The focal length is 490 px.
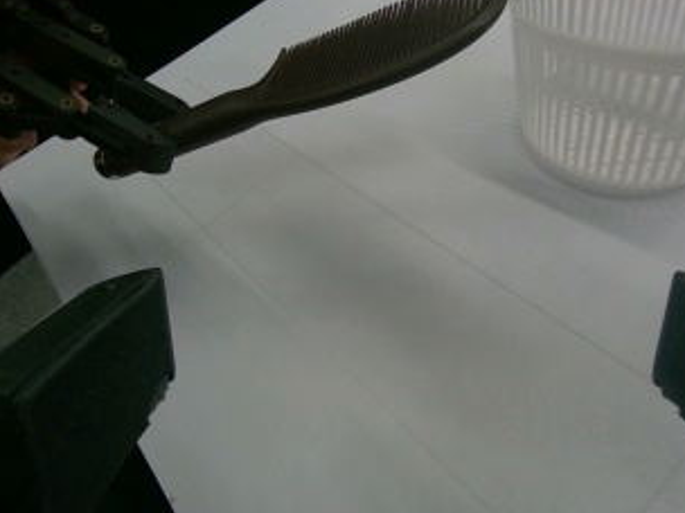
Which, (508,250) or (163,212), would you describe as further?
(163,212)

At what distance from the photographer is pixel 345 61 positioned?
0.188 metres

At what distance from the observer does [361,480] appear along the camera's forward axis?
22.7 cm

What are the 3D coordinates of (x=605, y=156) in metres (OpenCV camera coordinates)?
(0.144, -0.055, 0.261)

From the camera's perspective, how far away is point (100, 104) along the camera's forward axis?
22.8 centimetres

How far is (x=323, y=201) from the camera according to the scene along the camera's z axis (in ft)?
1.130

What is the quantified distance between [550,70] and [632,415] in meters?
0.172

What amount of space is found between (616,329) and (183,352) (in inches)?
9.48

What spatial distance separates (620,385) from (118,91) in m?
0.277

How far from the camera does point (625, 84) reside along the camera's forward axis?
0.726 feet

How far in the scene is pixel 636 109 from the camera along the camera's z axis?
0.228 metres

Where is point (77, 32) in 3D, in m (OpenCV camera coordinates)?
(-0.130, -0.110, 0.247)

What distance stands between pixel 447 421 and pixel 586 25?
0.870 ft

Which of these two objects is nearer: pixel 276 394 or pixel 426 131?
pixel 276 394

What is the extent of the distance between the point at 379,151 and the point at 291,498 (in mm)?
235

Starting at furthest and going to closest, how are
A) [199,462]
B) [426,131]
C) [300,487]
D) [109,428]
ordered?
1. [426,131]
2. [199,462]
3. [300,487]
4. [109,428]

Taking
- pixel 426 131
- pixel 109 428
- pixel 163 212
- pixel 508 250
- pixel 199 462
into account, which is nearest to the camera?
pixel 109 428

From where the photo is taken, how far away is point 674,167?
0.251 metres

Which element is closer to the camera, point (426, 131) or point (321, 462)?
point (321, 462)

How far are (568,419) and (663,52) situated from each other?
16.5 centimetres

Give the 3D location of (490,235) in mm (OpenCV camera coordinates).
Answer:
(88, -13, 287)

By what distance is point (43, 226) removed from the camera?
417 millimetres

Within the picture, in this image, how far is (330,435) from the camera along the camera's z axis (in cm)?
24.4
